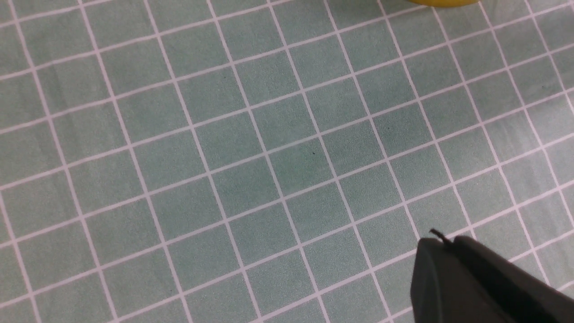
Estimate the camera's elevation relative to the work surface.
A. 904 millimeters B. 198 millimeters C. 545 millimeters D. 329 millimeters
D
